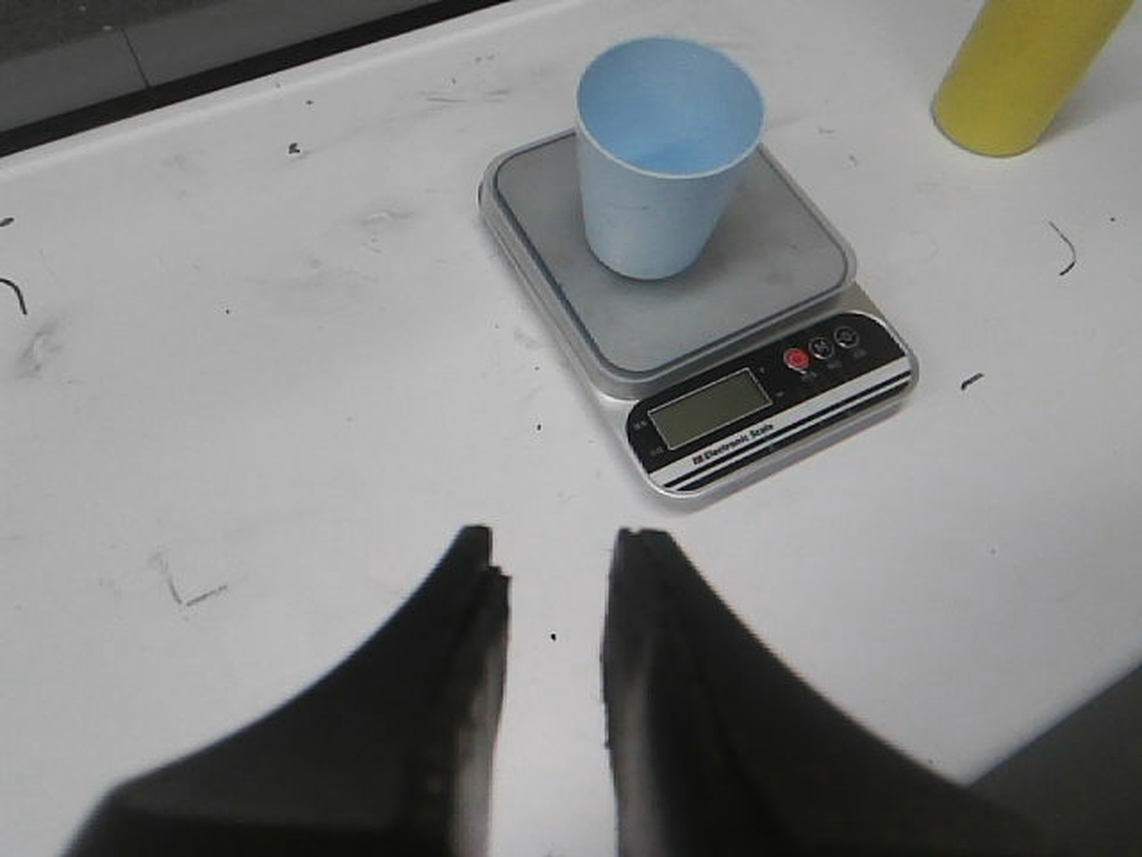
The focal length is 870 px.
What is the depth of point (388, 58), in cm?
52.4
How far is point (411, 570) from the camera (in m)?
0.370
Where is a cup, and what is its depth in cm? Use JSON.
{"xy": [671, 111], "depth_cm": 38.5}
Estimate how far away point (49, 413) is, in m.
0.398
